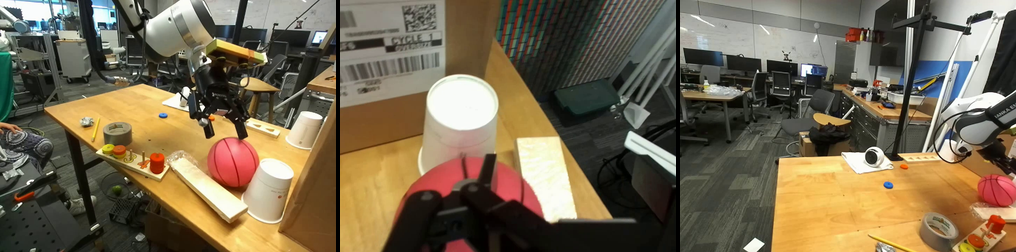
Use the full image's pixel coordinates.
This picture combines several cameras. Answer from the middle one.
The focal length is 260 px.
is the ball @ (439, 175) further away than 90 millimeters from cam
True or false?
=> true
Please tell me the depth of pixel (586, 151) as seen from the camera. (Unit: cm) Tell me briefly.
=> Pixel (586, 151) appears at a camera distance of 147.7 centimeters.
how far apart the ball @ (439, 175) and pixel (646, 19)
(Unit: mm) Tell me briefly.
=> The distance separating the ball @ (439, 175) and pixel (646, 19) is roughly 1411 millimeters.
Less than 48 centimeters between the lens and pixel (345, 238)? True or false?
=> true
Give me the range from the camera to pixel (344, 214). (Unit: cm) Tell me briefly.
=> From where the picture was taken, pixel (344, 214) is about 25.9 centimeters away.
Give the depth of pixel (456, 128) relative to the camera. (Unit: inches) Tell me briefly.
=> The range from the camera to pixel (456, 128) is 8.3 inches.
